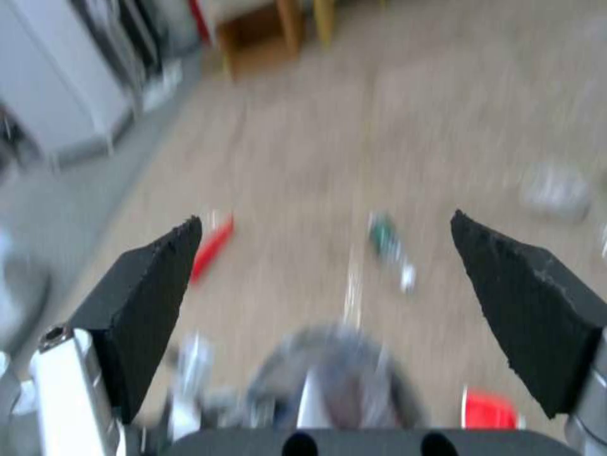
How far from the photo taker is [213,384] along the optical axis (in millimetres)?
801

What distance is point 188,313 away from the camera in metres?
0.970

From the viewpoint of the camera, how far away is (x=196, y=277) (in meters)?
1.034
